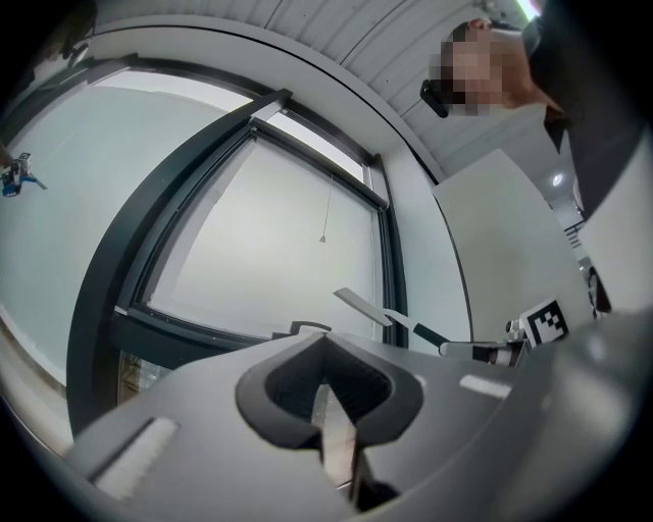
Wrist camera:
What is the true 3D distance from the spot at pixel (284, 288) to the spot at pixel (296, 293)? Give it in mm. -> They're about 43 mm apart.
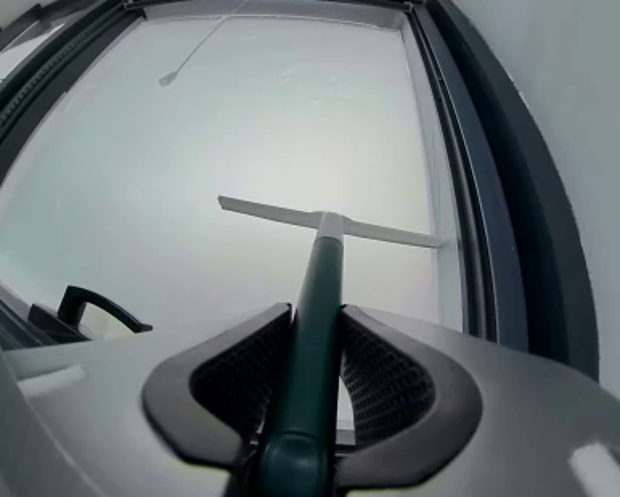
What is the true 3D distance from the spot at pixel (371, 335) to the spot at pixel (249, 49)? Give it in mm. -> They're about 540 mm apart.
